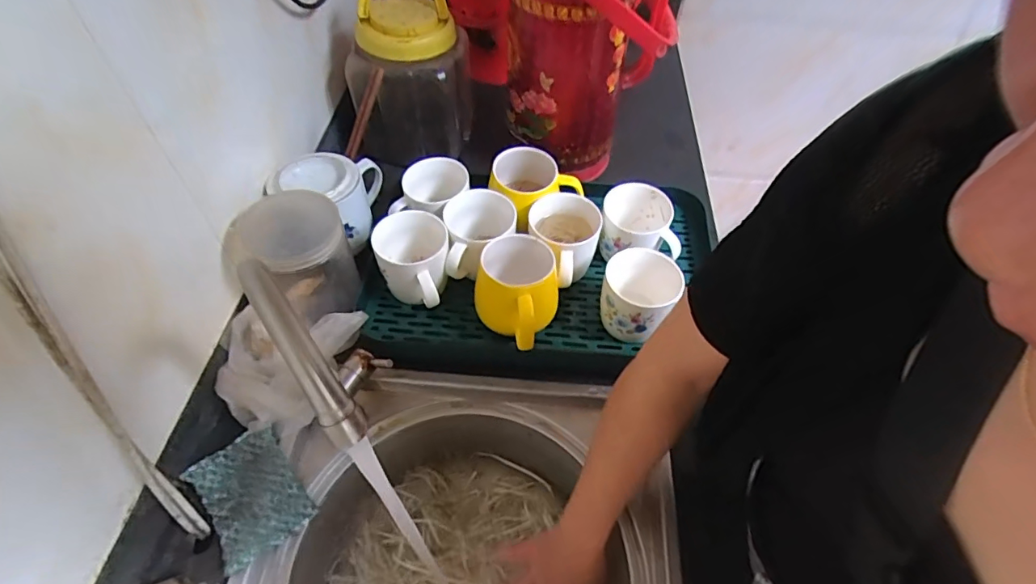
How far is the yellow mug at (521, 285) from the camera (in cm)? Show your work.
Edge pixels: (518, 233), (519, 350)
Physical size ≈ 13.2 cm
Size in the image = √((519 - 518)² + (350 - 233)²) = 117 px
Focal length ≈ 510 px
Depth = focal length × physical size / size in the image = 510 × 13.2 / 117 = 57.5 cm
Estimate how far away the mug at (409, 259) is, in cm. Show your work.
Edge pixels: (409, 210), (409, 304)
Physical size ≈ 11.0 cm
Size in the image = 304 - 210 = 94 px
Depth = focal length × physical size / size in the image = 510 × 11.0 / 94 = 59.7 cm
